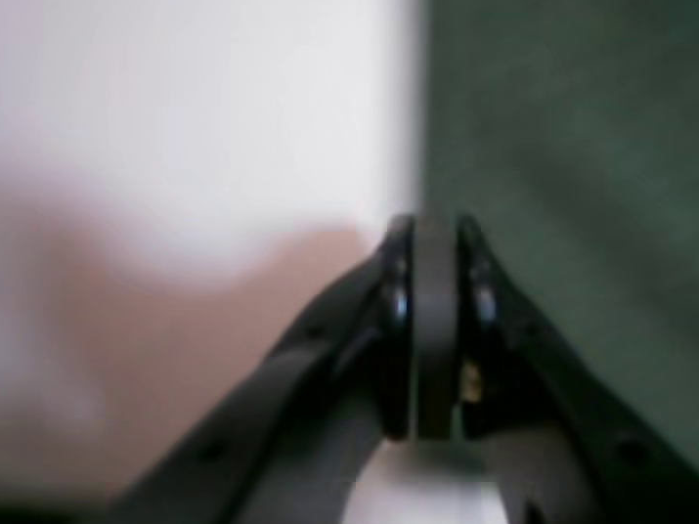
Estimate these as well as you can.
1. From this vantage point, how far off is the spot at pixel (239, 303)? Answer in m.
Maybe 0.171 m.
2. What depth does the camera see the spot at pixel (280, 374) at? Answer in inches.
Around 3.0 in.
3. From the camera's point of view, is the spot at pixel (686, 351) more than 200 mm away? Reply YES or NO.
NO
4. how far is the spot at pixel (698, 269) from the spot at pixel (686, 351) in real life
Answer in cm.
About 2.2 cm.
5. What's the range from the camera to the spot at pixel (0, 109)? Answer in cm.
Roughly 20.3 cm from the viewpoint.
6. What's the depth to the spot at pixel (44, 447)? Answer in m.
Approximately 0.198 m.
